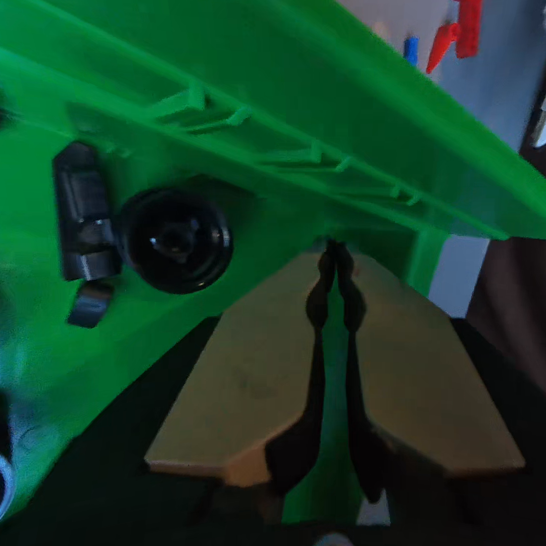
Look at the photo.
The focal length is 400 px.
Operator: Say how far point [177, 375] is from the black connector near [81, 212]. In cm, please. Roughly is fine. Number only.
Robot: 6
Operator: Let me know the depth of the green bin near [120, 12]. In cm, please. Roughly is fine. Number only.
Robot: 5
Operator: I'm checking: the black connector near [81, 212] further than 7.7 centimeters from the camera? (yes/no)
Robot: yes
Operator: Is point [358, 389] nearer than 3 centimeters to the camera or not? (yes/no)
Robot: no
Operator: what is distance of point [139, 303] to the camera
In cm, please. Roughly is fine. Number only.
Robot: 14
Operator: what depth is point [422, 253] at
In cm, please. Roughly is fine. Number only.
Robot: 14
